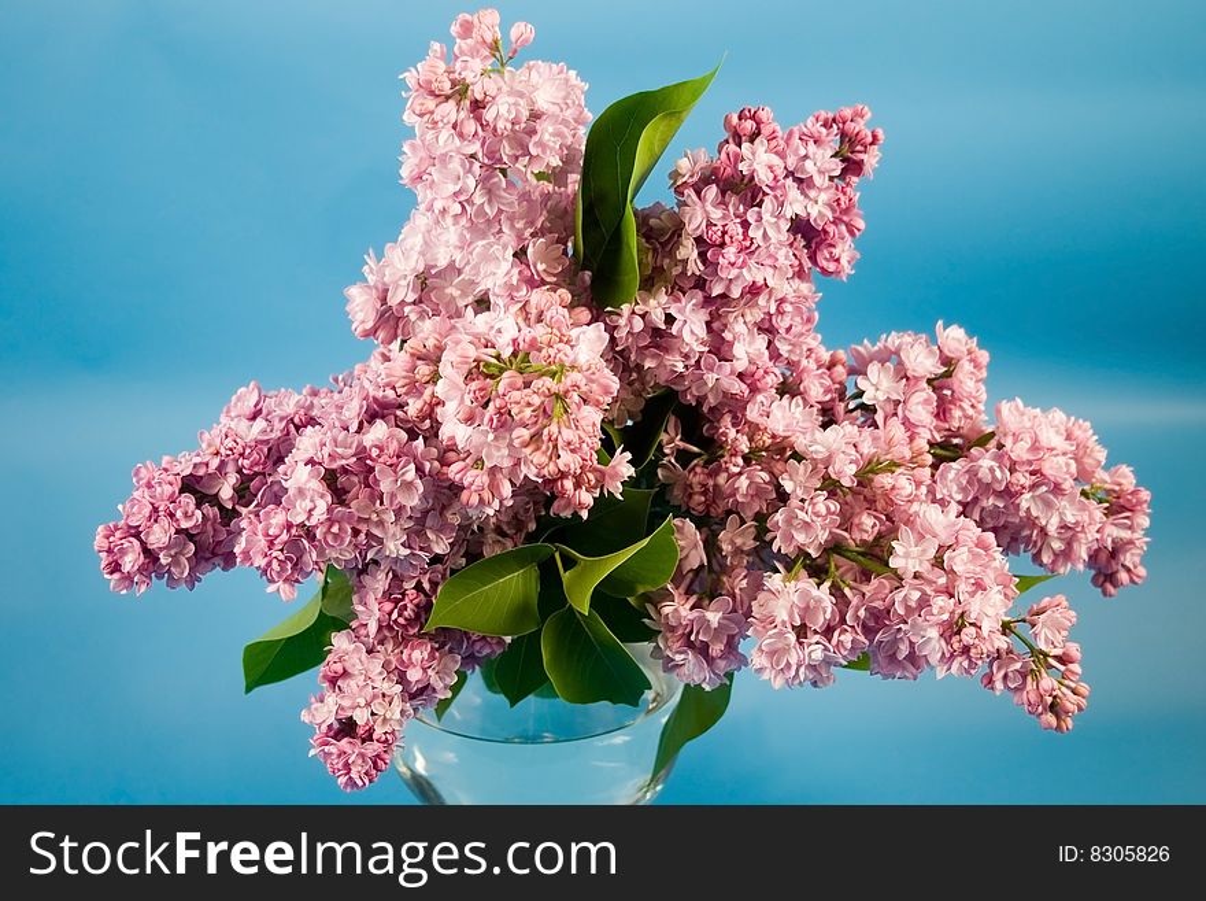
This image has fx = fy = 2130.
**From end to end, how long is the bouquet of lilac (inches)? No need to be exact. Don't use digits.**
fifteen inches

